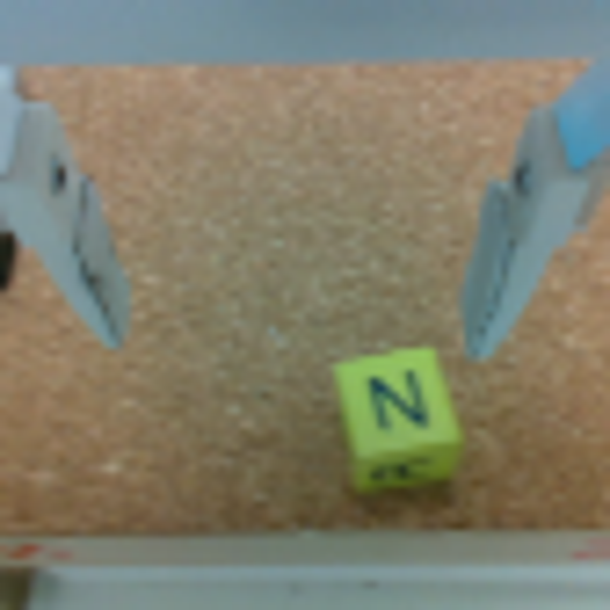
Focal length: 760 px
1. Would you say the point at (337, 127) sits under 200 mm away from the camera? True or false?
false
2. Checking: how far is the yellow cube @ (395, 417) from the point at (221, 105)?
roughly 196 mm
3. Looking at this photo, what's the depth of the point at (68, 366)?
roughly 303 mm
